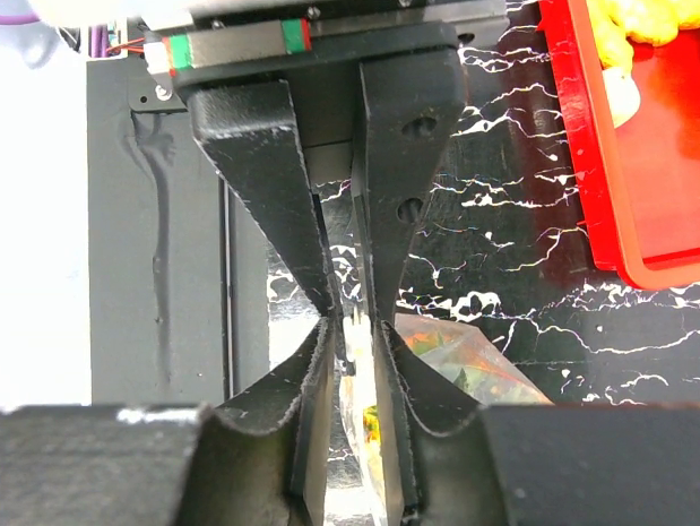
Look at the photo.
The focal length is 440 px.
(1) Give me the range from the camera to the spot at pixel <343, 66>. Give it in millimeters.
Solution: 92 mm
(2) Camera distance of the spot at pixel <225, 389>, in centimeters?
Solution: 39.0 cm
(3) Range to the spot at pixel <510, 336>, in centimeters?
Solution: 38.1 cm
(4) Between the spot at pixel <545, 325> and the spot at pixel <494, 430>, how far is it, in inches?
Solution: 15.1 in
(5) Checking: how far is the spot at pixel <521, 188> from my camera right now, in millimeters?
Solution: 388 mm
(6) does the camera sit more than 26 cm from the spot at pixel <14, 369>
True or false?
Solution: True
